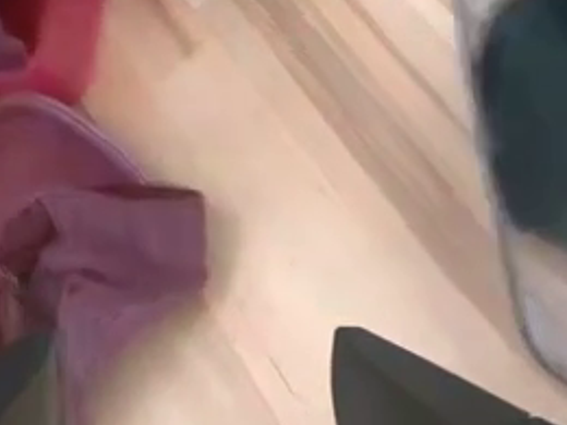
How far from the camera would you say point (68,99) is? No need to be exact. Tell me briefly.
Answer: It's about 44 centimeters away.
Estimate how far point (68,99) lies from point (531,306) in the physical scene. No need to be exact. Tell me briefly.
Answer: About 29 centimeters.
what depth is point (557,16) at
No need to be exact. Tell me briefly.
Answer: It's roughly 34 centimeters from the lens.
i need the depth for point (9,1)
No need to be exact. Tell me briefly.
Answer: About 43 centimeters from the camera.
